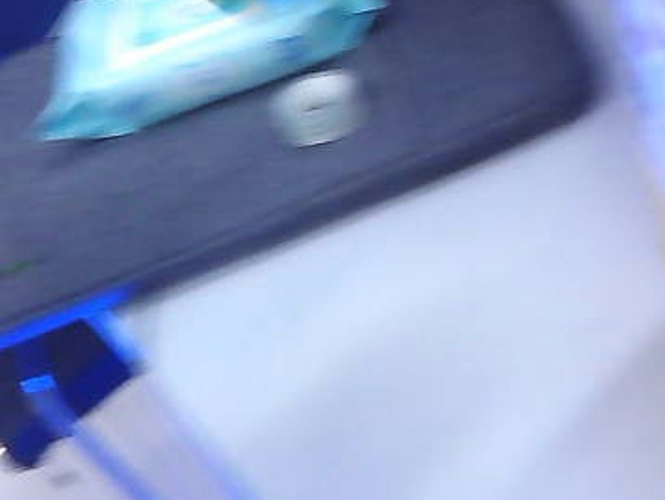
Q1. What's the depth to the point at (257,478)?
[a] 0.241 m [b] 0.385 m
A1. b

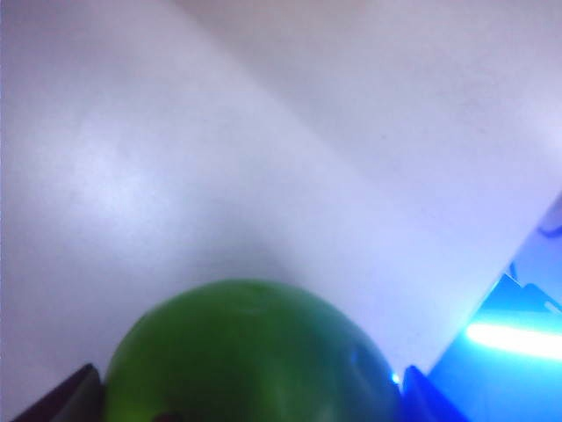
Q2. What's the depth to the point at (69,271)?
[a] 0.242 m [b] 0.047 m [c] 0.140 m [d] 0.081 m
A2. c

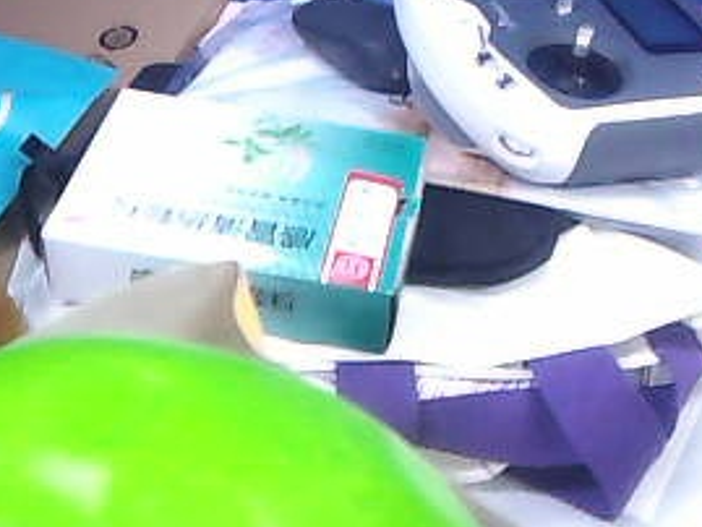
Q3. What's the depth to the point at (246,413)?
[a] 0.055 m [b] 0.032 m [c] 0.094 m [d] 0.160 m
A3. c

